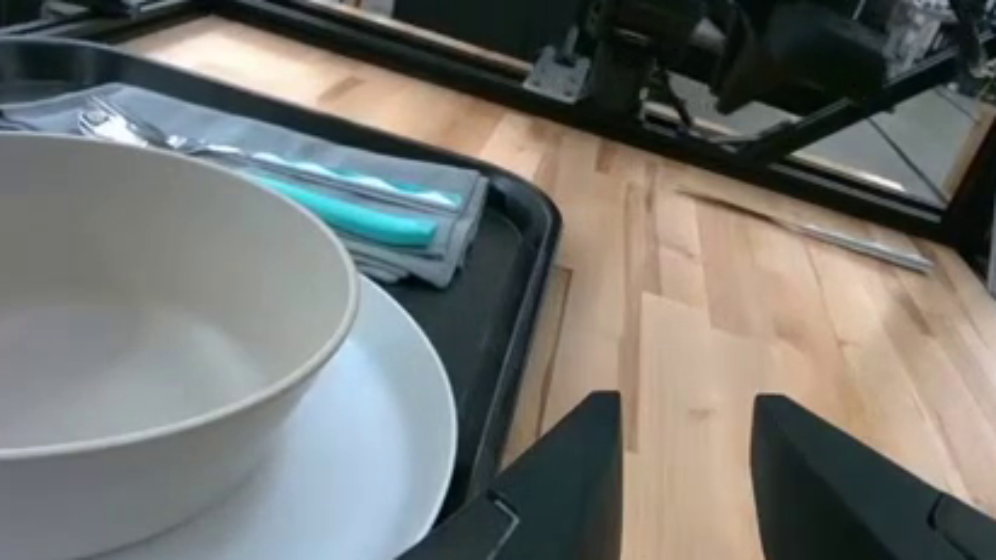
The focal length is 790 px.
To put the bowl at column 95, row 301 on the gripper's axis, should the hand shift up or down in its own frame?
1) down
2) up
1) down
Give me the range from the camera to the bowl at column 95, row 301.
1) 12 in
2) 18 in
1) 12 in
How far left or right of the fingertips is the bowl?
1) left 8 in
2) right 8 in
1) left 8 in
